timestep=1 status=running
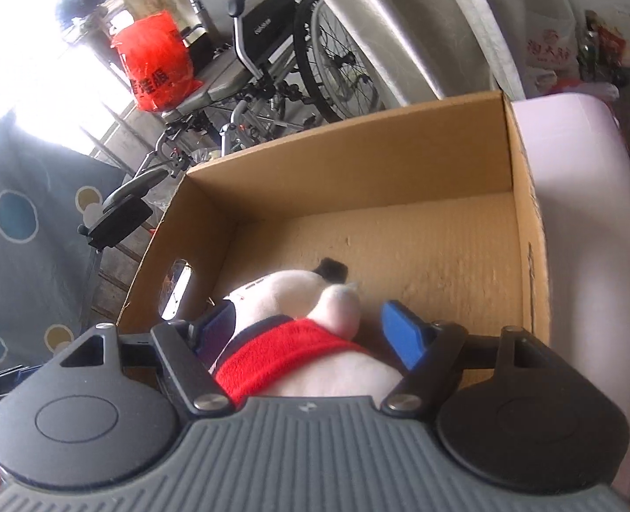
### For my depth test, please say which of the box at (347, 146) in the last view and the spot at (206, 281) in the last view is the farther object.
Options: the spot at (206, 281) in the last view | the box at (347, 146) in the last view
the spot at (206, 281) in the last view

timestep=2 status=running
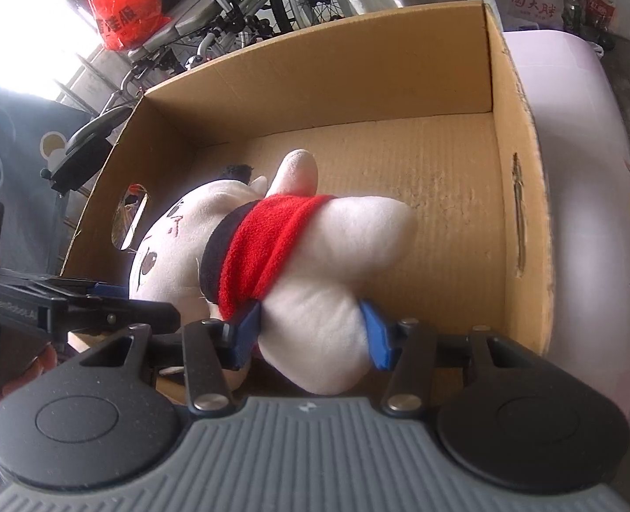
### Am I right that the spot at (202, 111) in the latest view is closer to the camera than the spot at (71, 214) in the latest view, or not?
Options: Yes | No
Yes

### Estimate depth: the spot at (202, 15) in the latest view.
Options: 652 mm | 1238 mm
652 mm

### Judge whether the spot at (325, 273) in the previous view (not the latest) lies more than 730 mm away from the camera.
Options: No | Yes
No

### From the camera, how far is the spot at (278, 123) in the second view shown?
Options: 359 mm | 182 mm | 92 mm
359 mm

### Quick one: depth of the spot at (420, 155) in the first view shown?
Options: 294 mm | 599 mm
294 mm

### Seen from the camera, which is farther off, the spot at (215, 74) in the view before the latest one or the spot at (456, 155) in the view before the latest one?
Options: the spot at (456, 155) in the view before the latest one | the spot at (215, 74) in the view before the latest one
the spot at (215, 74) in the view before the latest one

